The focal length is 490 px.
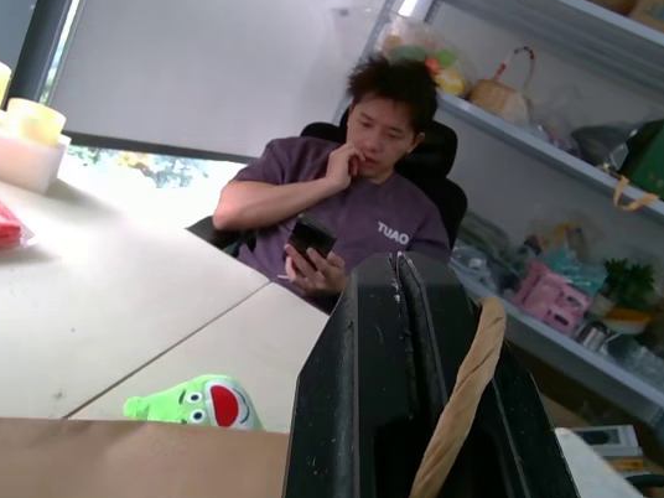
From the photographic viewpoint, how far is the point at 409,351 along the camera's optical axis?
0.220ft

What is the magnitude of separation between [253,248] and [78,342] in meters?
0.725

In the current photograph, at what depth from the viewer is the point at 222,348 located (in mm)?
498

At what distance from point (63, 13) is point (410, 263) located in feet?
3.343

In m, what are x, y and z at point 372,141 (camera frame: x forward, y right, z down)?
(1.061, 0.088, -0.235)

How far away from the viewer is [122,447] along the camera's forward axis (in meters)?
0.244

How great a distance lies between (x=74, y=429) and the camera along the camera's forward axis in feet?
0.819

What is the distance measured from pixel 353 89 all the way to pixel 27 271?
0.782 metres

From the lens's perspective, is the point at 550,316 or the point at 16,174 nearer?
the point at 16,174

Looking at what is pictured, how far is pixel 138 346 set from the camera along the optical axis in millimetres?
437

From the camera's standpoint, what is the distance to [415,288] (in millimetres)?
76

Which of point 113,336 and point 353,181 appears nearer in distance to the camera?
point 113,336

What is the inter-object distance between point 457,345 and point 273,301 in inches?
23.40

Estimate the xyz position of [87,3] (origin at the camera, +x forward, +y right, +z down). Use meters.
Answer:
(0.892, -0.451, -0.455)

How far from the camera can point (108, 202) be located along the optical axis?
680 mm

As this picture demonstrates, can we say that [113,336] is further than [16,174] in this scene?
No

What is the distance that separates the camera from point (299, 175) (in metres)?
1.140
